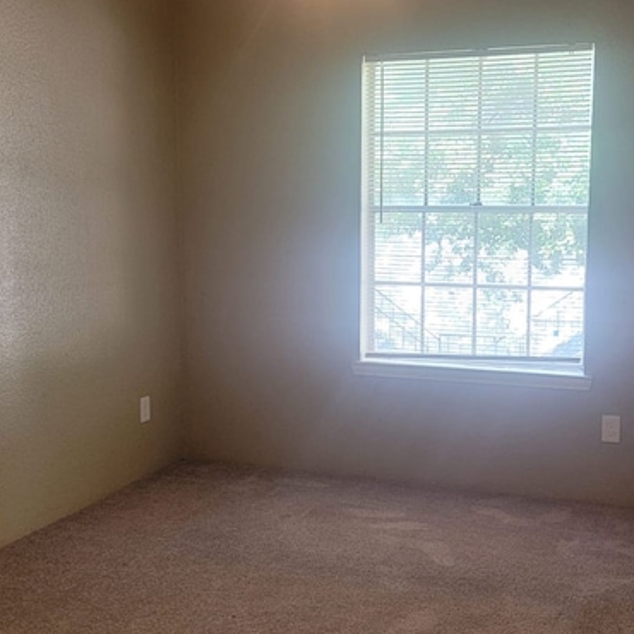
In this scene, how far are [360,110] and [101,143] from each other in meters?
1.20

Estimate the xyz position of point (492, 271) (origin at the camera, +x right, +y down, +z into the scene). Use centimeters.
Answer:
(82, -21, 408)

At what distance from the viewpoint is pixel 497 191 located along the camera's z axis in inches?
158

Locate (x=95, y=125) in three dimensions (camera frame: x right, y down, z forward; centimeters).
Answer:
(-98, -85, 395)

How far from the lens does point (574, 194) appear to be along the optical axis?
391 centimetres

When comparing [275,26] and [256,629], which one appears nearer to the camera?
[256,629]

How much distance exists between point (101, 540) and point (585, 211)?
2496 mm

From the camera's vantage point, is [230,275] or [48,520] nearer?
[48,520]

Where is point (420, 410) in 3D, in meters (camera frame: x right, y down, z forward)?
(0.50, 0.45, 4.25)

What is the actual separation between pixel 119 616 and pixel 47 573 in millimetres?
502

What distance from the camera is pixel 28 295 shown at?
11.9ft

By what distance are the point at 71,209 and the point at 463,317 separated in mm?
1841

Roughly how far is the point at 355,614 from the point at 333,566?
0.40 m

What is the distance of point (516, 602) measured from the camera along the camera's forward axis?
117 inches

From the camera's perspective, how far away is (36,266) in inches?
144

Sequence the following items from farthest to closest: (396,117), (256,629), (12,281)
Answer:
(396,117) → (12,281) → (256,629)

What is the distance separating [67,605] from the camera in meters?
3.03

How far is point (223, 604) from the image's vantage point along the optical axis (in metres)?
3.01

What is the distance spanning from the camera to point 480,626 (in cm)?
281

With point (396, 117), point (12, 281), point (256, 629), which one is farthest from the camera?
point (396, 117)

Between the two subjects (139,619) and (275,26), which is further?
(275,26)

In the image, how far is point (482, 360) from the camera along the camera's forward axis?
4.17 metres

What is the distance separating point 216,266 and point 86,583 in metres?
1.87
